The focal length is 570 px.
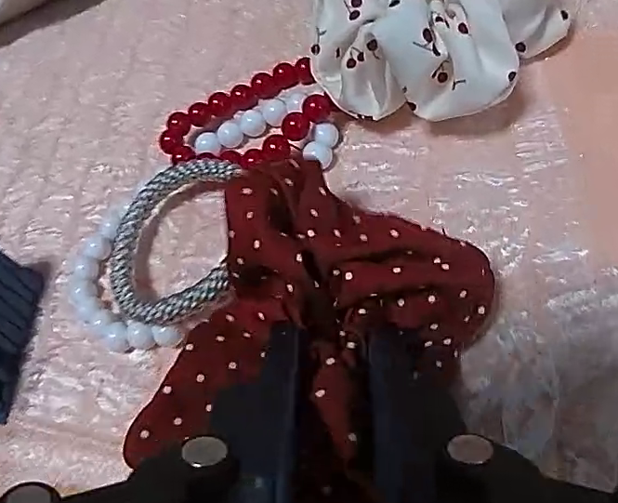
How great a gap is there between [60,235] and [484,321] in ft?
0.545

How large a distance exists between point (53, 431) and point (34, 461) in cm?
1.3

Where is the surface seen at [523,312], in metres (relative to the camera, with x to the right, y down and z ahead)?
(0.053, 0.016, 0.136)

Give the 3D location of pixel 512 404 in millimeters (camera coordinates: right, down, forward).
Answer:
(47, 37, 125)

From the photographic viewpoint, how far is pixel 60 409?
171 millimetres

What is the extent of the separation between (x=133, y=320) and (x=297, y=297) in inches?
2.85

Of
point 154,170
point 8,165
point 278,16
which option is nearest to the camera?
point 154,170

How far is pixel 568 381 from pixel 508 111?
0.088 m

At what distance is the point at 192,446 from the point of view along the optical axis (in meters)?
0.082

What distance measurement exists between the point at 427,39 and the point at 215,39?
0.444 feet

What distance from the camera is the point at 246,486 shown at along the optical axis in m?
0.077

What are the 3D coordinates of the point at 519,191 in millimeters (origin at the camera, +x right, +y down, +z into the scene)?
(60, -16, 154)

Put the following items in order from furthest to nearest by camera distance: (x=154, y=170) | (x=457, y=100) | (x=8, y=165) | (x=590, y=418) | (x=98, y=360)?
(x=8, y=165), (x=154, y=170), (x=98, y=360), (x=457, y=100), (x=590, y=418)

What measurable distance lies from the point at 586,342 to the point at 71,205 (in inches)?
7.76

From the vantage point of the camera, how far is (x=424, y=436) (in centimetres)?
8.4

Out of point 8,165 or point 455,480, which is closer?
point 455,480

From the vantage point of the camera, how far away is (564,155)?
15.4 cm

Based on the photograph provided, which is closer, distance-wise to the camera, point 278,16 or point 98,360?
point 98,360

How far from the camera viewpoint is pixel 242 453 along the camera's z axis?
84mm

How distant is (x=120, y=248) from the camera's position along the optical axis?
0.184 metres

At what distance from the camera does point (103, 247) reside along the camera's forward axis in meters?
0.198

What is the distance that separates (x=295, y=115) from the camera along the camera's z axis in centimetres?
18.8
